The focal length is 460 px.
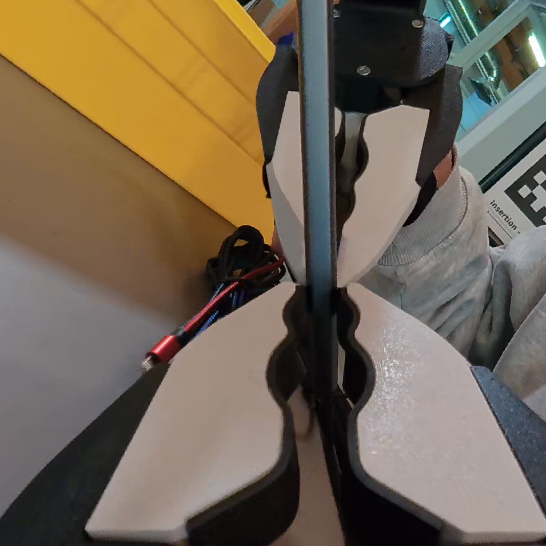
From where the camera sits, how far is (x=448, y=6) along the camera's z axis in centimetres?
498.0

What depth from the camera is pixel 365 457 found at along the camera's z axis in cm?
7.0

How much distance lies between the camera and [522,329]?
368 millimetres

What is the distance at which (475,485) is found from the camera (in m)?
0.063

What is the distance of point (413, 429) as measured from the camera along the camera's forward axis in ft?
0.244

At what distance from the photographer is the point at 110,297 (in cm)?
20.3

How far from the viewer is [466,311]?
393 mm

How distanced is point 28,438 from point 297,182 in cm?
12.7

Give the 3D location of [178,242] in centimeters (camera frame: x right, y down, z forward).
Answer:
(-5.3, -1.6, 28.6)

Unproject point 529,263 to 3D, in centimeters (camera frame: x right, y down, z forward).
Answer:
(23.7, -0.7, 39.9)

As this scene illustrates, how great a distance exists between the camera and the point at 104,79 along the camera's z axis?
0.942ft

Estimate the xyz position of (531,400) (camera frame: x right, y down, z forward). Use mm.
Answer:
(197, 98, 319)

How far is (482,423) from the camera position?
0.074 m
